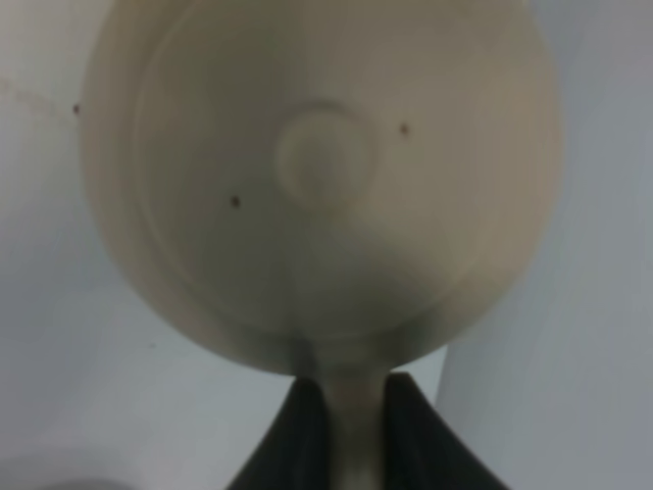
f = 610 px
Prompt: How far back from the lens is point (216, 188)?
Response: Roughly 16.3 cm from the viewpoint.

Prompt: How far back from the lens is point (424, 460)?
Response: Roughly 8.5 cm from the viewpoint.

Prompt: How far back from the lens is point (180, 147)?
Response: Roughly 16.0 cm from the viewpoint.

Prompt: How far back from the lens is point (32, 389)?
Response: Roughly 18.8 cm from the viewpoint.

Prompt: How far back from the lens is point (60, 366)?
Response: Roughly 19.2 cm from the viewpoint.

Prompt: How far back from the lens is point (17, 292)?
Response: Roughly 17.2 cm from the viewpoint.

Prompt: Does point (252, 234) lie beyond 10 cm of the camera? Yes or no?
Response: yes

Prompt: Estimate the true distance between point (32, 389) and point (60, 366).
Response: Around 1.0 cm.

